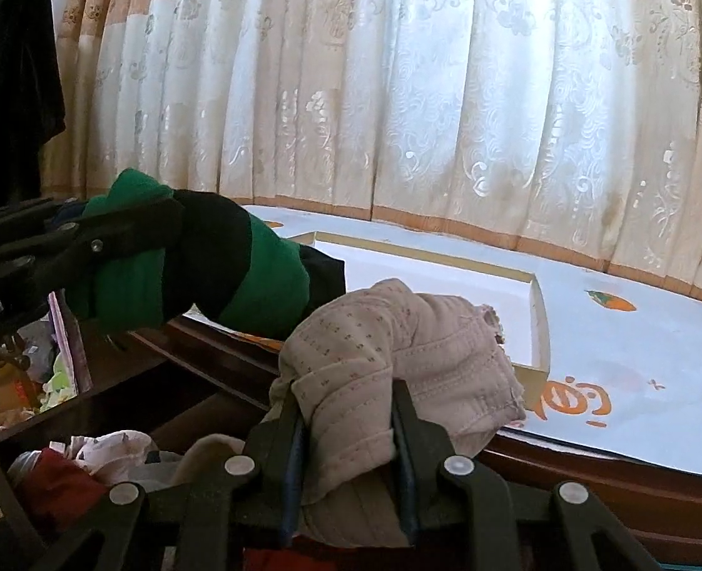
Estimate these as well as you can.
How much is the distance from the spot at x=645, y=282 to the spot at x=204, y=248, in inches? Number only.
29.7
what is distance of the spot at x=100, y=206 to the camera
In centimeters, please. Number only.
13.0
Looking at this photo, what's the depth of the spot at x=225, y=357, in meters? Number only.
0.275
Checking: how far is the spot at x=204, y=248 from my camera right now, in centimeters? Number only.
14.8
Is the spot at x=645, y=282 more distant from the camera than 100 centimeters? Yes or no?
No
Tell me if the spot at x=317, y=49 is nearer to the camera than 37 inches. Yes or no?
Yes
